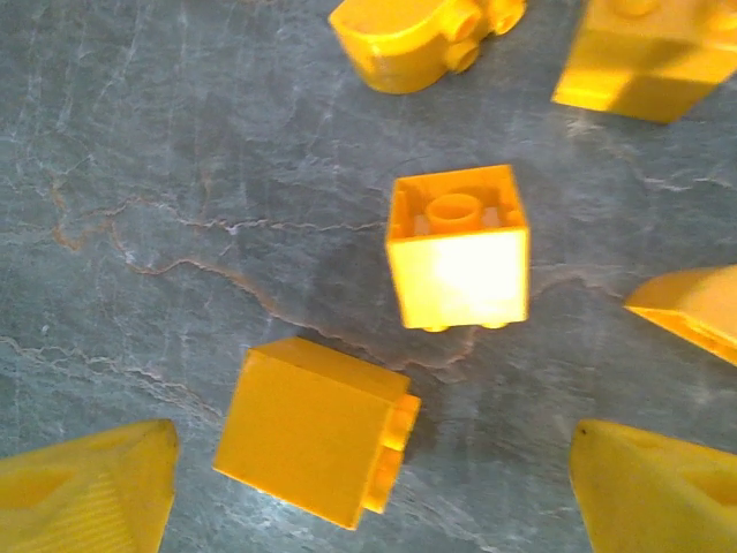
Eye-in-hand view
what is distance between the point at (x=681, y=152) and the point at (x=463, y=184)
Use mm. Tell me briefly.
Roughly 59mm.
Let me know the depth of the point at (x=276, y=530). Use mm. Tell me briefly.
Somewhere near 140mm.
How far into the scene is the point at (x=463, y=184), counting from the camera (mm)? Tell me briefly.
Maybe 122mm.
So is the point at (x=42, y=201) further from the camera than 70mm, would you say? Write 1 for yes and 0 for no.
1
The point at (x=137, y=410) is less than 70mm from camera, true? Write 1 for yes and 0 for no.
0
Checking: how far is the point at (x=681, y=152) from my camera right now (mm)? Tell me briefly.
119mm or so.
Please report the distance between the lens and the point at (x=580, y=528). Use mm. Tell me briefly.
121mm.
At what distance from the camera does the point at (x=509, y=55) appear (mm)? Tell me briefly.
130mm from the camera.
